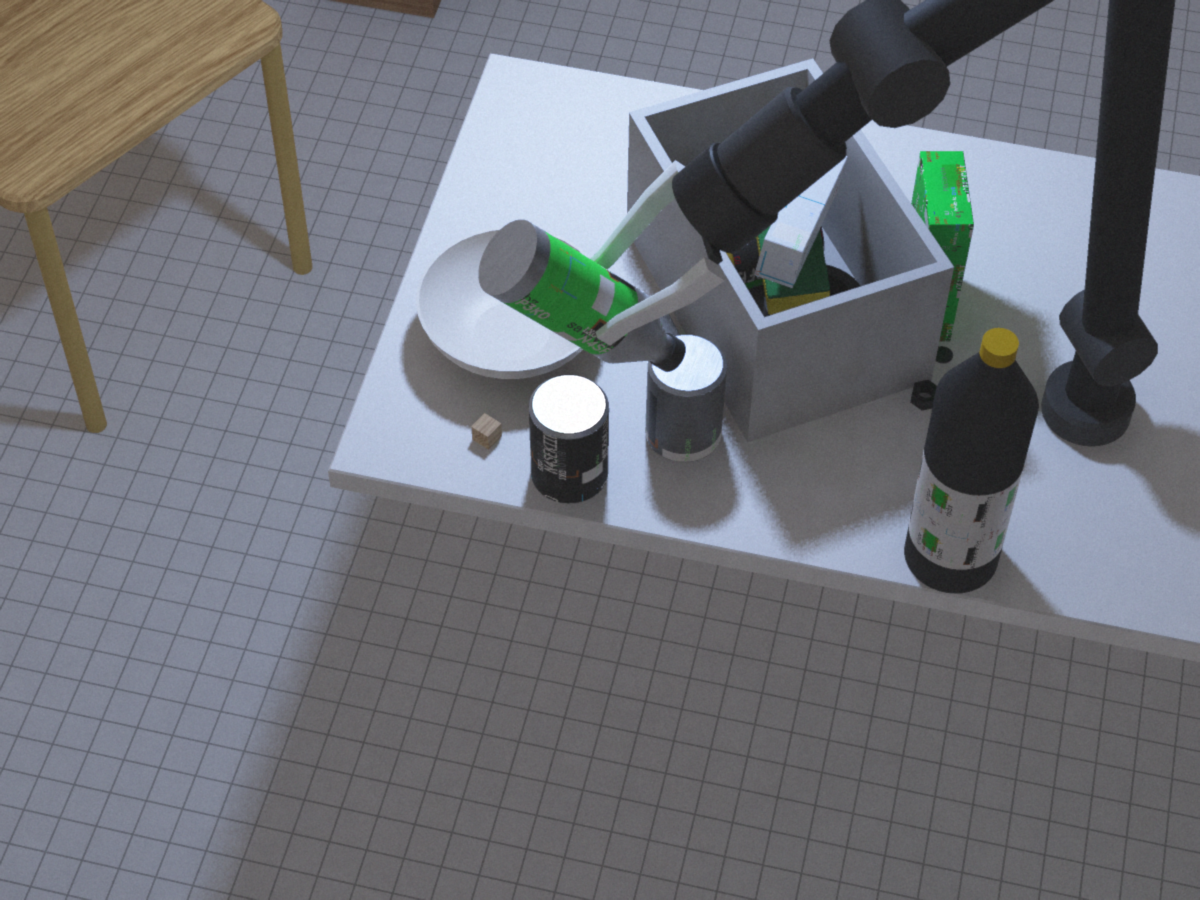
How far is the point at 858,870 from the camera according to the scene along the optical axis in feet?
8.65

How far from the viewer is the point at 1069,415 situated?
2.16 m

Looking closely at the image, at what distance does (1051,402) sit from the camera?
2168mm

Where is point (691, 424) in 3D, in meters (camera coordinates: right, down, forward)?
(0.086, -0.024, 2.111)

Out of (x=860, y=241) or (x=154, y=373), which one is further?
(x=154, y=373)

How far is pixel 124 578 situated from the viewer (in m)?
2.87

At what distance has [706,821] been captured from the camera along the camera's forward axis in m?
2.67

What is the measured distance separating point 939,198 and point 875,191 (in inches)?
2.81

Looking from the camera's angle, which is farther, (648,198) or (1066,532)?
(1066,532)

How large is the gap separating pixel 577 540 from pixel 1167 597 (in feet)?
3.30

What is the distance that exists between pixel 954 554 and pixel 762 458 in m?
0.23

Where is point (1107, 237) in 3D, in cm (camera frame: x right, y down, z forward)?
(44.1, -18.4, 195.5)

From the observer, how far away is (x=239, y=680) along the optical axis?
9.138 ft

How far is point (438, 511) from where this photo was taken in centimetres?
294.0

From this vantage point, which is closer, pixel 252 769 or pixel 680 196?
pixel 680 196

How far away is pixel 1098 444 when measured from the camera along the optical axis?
85.46 inches

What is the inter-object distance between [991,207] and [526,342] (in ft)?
1.71
